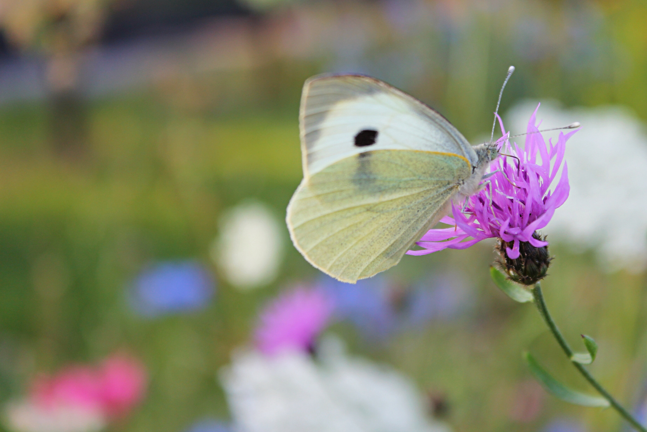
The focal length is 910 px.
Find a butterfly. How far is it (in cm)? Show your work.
Position in the image: (373, 175)
Edge pixels: (323, 270), (414, 99)
Span in the image = sqrt((414 - 323)^2 + (270 - 99)^2) = 194 px
Real span ≈ 3.0 cm
Distance from the camera = focal length * real span / span in the image = 910 * 3.0 / 194 = 14.1 cm
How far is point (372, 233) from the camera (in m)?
0.140
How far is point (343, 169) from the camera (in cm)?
14.5
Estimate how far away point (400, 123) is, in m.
0.143
